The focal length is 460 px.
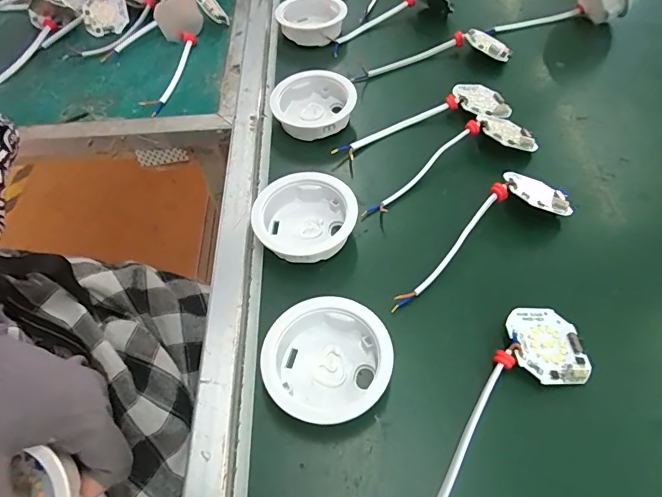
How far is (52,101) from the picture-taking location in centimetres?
46.3

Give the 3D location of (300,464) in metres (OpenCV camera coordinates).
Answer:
(-0.017, 0.117, 0.248)

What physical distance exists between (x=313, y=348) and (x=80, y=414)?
13.0 centimetres

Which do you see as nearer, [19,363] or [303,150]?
[19,363]

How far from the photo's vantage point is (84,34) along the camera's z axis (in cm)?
52.6

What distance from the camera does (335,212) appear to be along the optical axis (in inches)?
13.50

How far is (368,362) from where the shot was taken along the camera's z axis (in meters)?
0.276

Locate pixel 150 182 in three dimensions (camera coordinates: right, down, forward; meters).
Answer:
(-0.551, -0.201, 1.404)

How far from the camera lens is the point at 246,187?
352 mm

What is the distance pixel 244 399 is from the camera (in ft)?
0.890

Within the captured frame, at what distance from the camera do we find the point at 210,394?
0.260m

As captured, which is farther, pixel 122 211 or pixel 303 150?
pixel 122 211

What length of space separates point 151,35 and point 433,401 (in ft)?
1.546

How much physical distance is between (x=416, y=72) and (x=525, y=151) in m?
0.145

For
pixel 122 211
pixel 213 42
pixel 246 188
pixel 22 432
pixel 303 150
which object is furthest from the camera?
pixel 122 211

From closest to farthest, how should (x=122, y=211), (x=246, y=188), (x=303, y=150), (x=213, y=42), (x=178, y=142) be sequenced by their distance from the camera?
1. (x=246, y=188)
2. (x=303, y=150)
3. (x=178, y=142)
4. (x=213, y=42)
5. (x=122, y=211)

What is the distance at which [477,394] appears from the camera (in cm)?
26.6

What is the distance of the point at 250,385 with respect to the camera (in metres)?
0.278

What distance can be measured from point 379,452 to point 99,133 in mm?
378

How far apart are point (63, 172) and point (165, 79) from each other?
3.424 ft

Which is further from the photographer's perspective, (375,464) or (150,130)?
(150,130)

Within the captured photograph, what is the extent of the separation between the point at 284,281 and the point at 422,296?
94 mm

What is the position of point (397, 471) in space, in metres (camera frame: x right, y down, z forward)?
(0.035, 0.118, 0.243)
